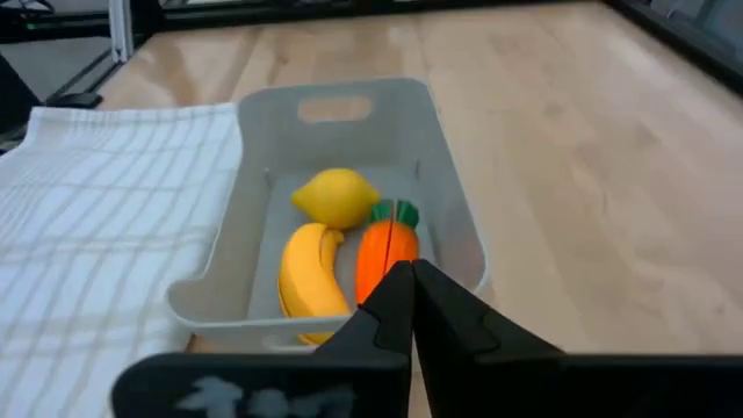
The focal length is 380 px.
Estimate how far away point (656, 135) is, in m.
0.33
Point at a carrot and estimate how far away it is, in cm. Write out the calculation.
Pixel: (388, 247)
Opposite edges: (359, 251), (417, 254)
Apparent span = √((417 − 359)² + (254 − 251)²) = 58 px
True span ≈ 3.3 cm
Distance from the camera = focal length × true span / apparent span = 380 × 3.3 / 58 = 21.6 cm
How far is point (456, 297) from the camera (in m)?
0.08
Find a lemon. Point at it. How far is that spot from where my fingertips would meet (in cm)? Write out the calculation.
Where the fingertips would meet: pixel (409, 273), depth ≈ 10.9 cm
Lemon: pixel (337, 197), depth ≈ 23.5 cm
Ahead = object depth − fingertip depth = 23.5 − 10.9 = 12.6 cm
Right of the fingertips ≈ -3.3 cm
Down from the fingertips ≈ -2.6 cm
Straight-line distance = √(ahead² + right² + down²) = √(12.6² + (-3.3)² + (-2.6)²) = 13.3 cm
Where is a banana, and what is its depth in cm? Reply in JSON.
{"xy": [310, 295], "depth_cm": 18.9}
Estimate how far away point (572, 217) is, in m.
0.27
